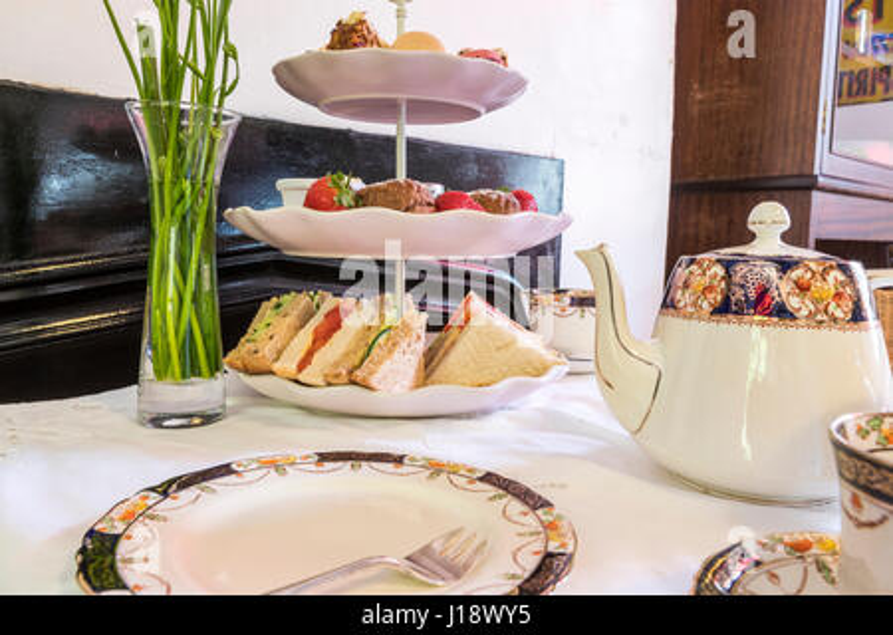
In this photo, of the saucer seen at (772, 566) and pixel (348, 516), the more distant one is pixel (348, 516).
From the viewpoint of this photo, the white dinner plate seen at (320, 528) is 15.5 inches away.
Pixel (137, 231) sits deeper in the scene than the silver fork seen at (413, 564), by 15.4 inches.
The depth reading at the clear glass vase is 21.8 inches.
